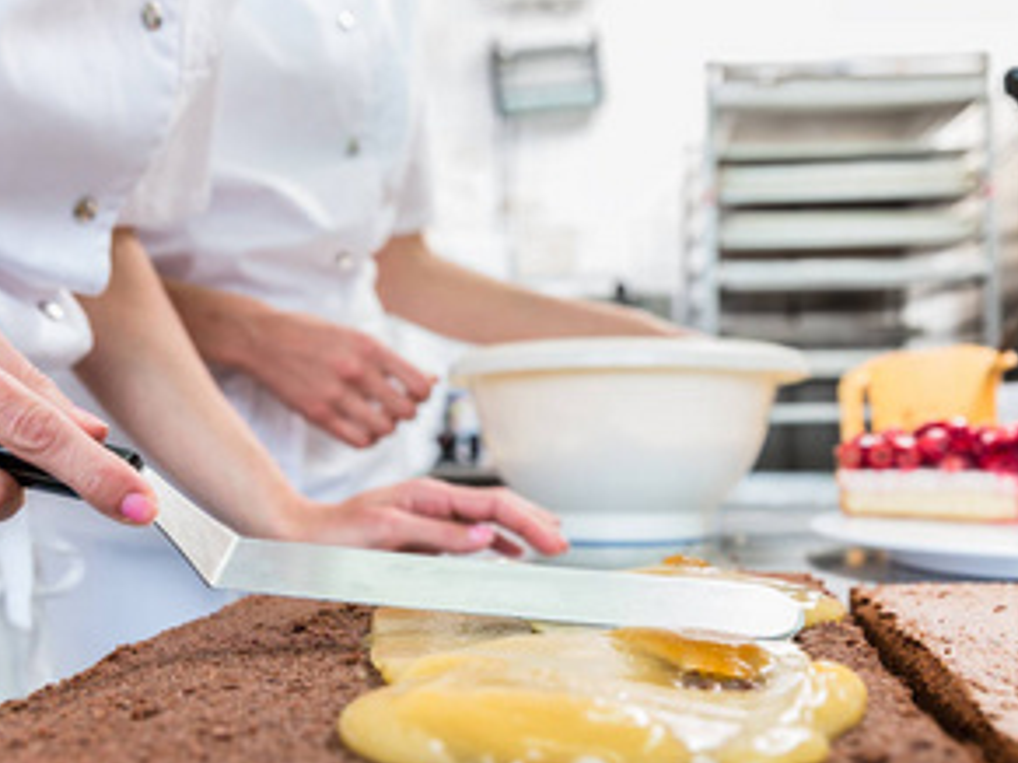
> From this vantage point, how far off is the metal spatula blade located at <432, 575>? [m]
0.501 meters
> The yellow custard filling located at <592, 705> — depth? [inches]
15.7 inches
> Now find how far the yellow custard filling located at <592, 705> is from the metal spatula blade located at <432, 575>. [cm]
12.3 centimeters
